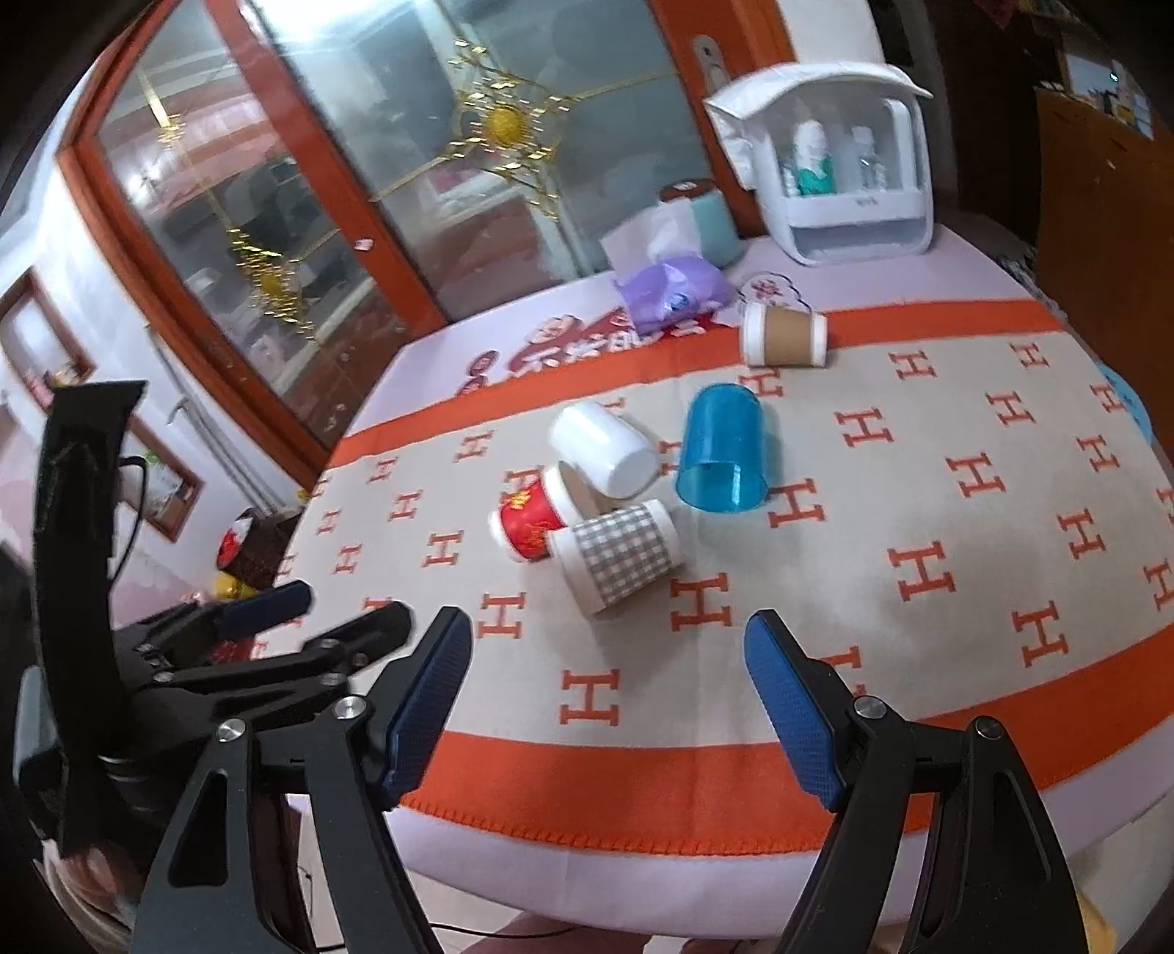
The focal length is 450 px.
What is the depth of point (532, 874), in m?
0.242
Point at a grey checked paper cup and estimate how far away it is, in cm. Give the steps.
Position in the image: (613, 555)
Edge pixels: (565, 577), (673, 524)
Size in the image = √((673 − 565)² + (577 − 524)²) = 120 px
Actual size ≈ 8.7 cm
Depth = focal length × actual size / size in the image = 450 × 8.7 / 120 = 32.6 cm
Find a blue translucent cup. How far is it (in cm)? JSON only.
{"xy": [723, 455], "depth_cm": 33.4}
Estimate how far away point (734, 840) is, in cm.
22.1
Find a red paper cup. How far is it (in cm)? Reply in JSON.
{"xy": [556, 501], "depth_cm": 36.5}
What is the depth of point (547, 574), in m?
0.401
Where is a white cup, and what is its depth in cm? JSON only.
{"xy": [613, 455], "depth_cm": 38.7}
